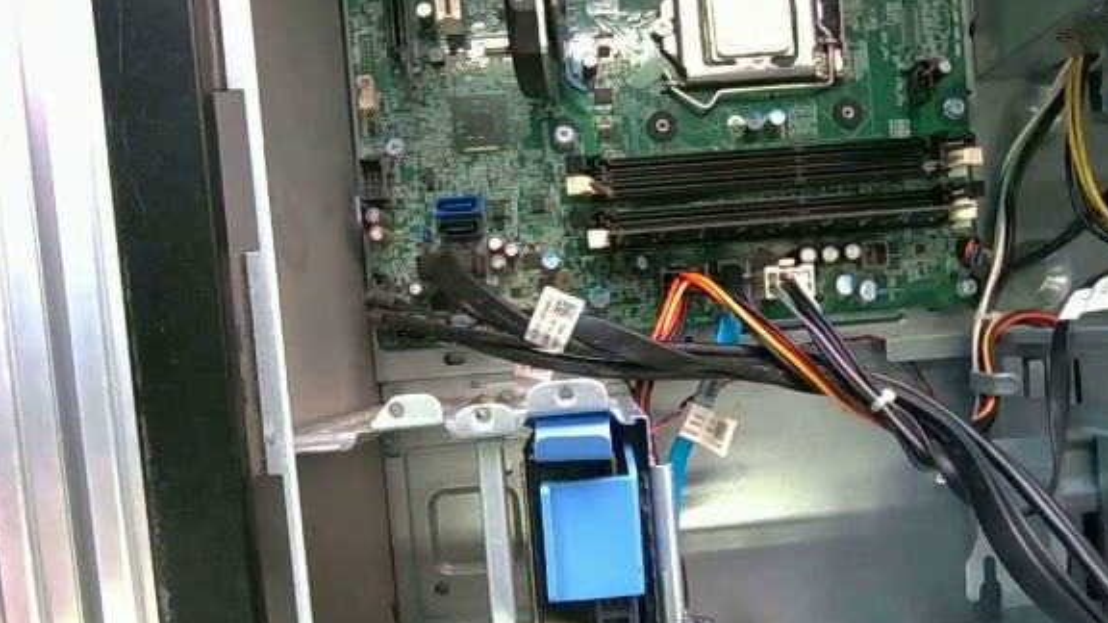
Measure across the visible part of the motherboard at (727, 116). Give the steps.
Actual size ≈ 24.6 cm
Opposite edges: (356, 116), (968, 116)
Size in pixels = 968 - 356 = 612 px
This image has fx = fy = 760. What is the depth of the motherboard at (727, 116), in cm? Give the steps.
Depth = focal length * actual size / size in pixels = 760 * 24.6 / 612 = 30.5 cm
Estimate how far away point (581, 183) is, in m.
0.29
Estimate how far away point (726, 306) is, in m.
0.27
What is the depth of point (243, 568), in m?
0.15
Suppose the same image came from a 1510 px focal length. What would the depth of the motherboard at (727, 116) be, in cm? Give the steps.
Depth = focal length * actual size / size in pixels = 1510 * 24.6 / 612 = 60.7 cm
